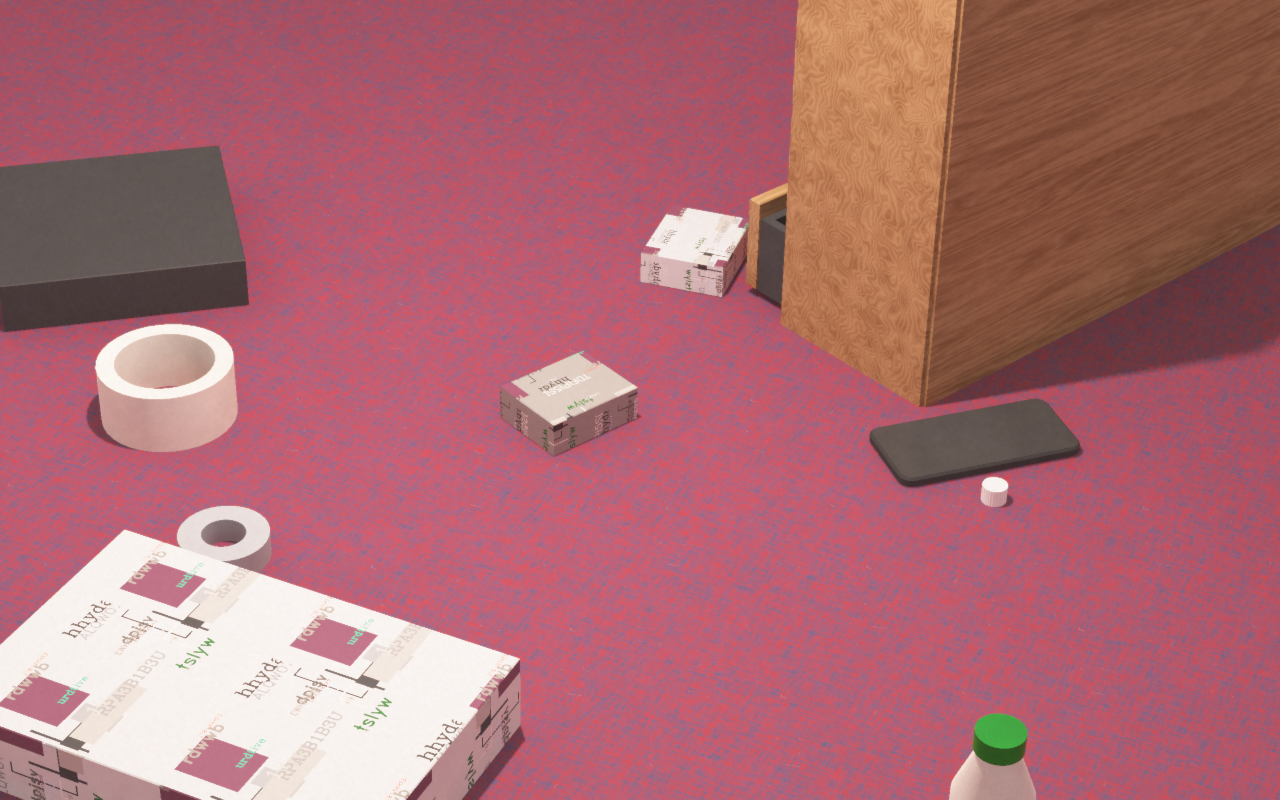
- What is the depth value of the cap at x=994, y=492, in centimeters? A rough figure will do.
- Along the camera's viewing axis, the cap at x=994, y=492 is 192 centimetres out.
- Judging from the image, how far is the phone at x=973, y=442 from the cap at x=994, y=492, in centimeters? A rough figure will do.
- The estimated distance from the cap at x=994, y=492 to the phone at x=973, y=442 is 7 centimetres.
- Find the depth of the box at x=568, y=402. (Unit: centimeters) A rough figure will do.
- The depth of the box at x=568, y=402 is 198 centimetres.
